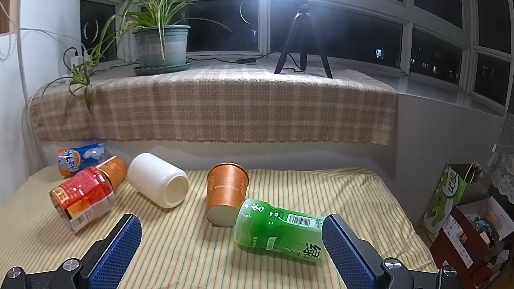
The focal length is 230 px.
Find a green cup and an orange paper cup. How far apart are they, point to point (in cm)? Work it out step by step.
Green cup: pixel (279, 231), depth ≈ 26.6 cm
Orange paper cup: pixel (226, 198), depth ≈ 32.3 cm
Gap across the image ≈ 7.3 cm
Depth gap = 32.3 − 26.6 = 5.7 cm
Distance = √(gap across the image² + depth gap²) = √(7.3² + 5.7²) = 9.3 cm
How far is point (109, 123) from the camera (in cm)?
46.9
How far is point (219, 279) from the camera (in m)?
0.255
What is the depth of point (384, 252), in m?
0.262
